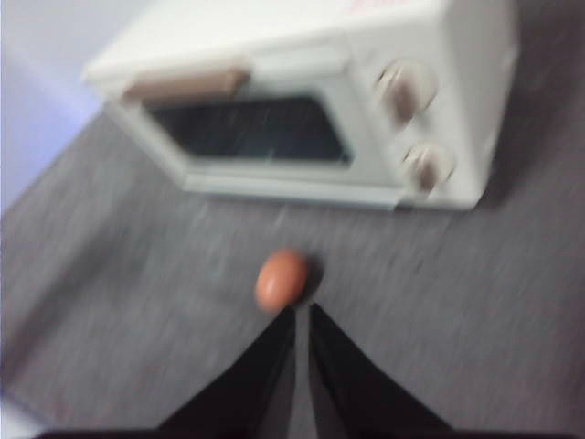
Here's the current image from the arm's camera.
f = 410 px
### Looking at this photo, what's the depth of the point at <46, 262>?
About 60.2 cm

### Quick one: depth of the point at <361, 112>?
About 30.3 cm

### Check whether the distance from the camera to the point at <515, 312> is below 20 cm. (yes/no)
No

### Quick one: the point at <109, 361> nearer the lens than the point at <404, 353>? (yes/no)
No

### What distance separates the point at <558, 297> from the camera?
About 29.4 cm

